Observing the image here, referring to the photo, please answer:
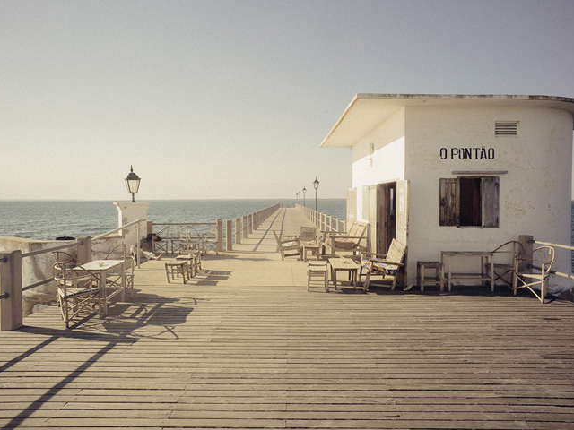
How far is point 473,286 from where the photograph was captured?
6.98m

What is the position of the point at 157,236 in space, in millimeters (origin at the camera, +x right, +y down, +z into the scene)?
(-4036, 661, 10440)

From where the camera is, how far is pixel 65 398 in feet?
9.92

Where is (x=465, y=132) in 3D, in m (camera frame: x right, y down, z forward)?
(3.66, -1.70, 6.92)

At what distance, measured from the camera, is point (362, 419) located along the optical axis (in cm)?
275

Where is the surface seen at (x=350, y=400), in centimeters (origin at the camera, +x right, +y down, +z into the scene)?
(56, 165, 299)

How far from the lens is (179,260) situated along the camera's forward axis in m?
7.16

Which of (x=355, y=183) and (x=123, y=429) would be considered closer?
(x=123, y=429)

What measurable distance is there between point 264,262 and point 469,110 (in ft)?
20.2

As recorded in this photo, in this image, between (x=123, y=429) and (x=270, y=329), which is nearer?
(x=123, y=429)

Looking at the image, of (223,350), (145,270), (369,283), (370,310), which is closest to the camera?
(223,350)

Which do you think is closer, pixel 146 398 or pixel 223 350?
pixel 146 398

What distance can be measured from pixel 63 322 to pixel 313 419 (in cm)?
405

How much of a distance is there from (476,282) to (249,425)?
596 cm

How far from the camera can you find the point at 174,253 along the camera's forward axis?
422 inches

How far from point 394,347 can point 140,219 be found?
814cm

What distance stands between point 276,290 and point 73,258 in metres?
3.49

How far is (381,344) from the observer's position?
4144mm

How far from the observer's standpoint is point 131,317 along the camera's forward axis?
16.6ft

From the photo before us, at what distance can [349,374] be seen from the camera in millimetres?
3441

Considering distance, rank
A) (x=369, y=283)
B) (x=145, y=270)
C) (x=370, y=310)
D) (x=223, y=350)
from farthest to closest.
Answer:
1. (x=145, y=270)
2. (x=369, y=283)
3. (x=370, y=310)
4. (x=223, y=350)

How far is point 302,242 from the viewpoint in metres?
10.5

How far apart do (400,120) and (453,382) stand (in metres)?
5.36
